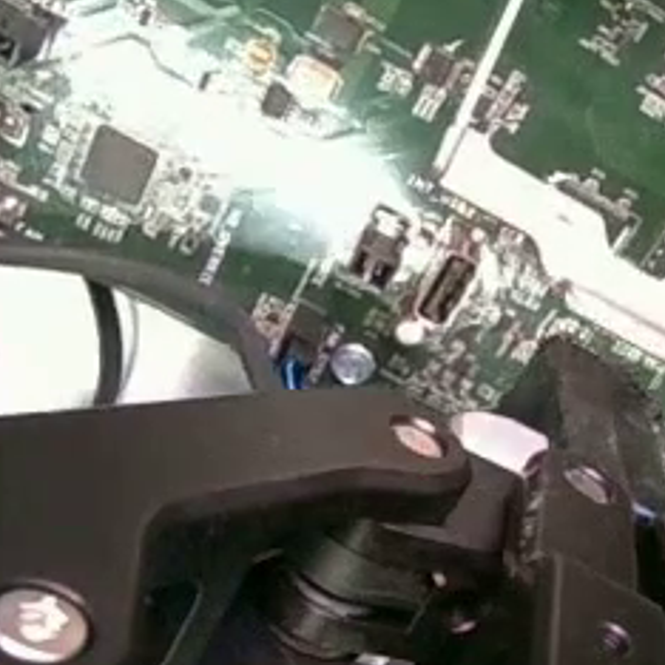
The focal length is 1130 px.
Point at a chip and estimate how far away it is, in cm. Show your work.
Location: (120, 166)
Opposite edges: (86, 153), (148, 180)
Size in the image = √((148 − 86)² + (180 − 153)²) = 68 px
Actual size ≈ 1.1 cm
Distance from the camera = focal length × actual size / size in the image = 1130 × 1.1 / 68 = 18.3 cm
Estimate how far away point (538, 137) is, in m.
0.189
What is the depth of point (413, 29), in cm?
18.1
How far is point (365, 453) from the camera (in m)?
0.109
